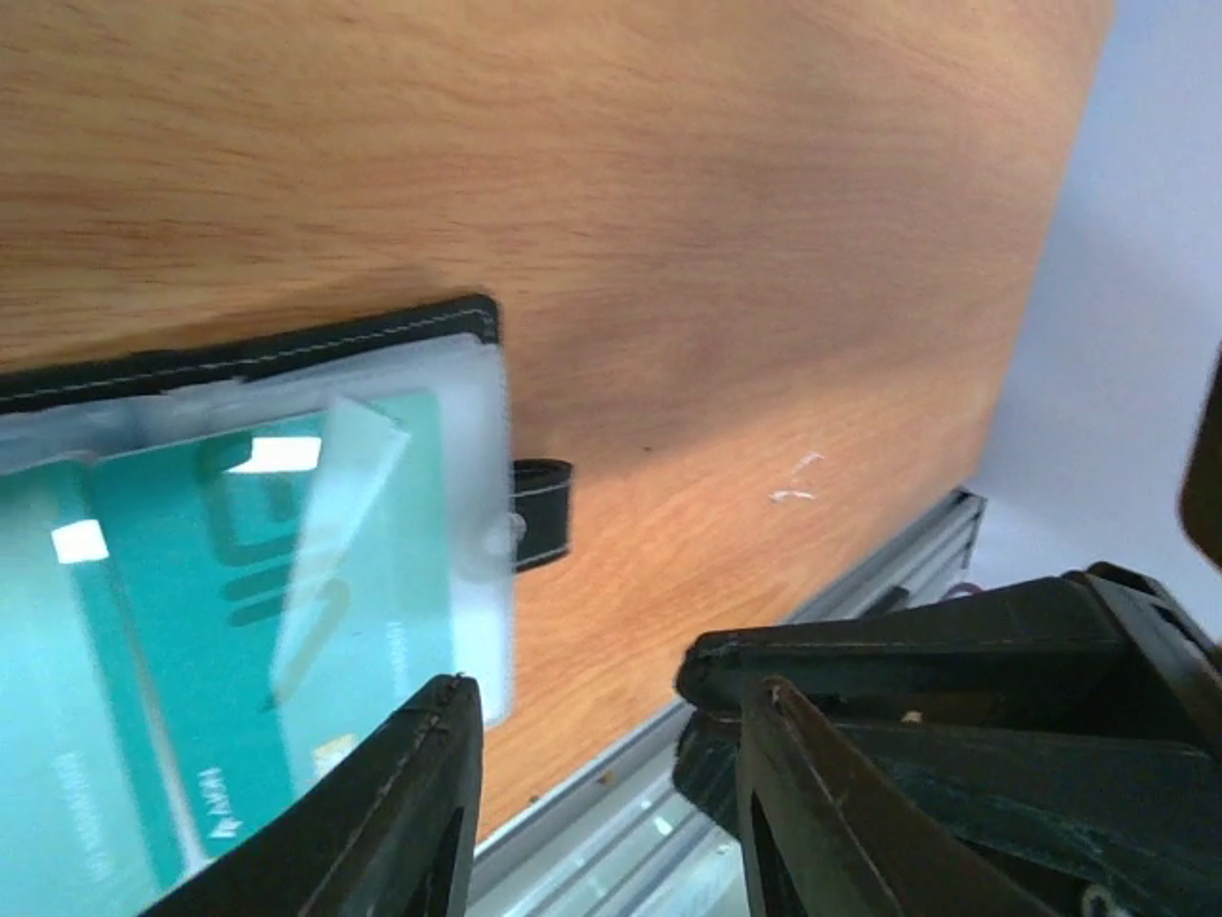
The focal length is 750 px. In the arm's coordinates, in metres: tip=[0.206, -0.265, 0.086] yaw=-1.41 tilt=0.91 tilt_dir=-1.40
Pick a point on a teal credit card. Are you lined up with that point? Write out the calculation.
Teal credit card: at (281, 553)
Spot straight below the gripper: (322, 543)
Offset right in the picture: about -0.008 m
Offset up in the picture: about 0.001 m
Picture right, in the arm's axes = (cos(yaw), sin(yaw)) = (cos(-1.41), sin(-1.41)) = (0.160, -0.987)
Picture up, in the arm's axes = (-sin(yaw), cos(yaw)) = (0.987, 0.160)
Move = offset right * picture right + offset up * picture up = -0.008 * (0.160, -0.987) + 0.001 * (0.987, 0.160) = (0.000, 0.008) m
Goal = tip + move = (0.206, -0.265) + (0.000, 0.008) = (0.206, -0.257) m
Length of the move = sqrt(0.000^2 + 0.008^2) = 0.008 m
Lined up (within 0.02 m)? 0.008 < 0.02, so yes
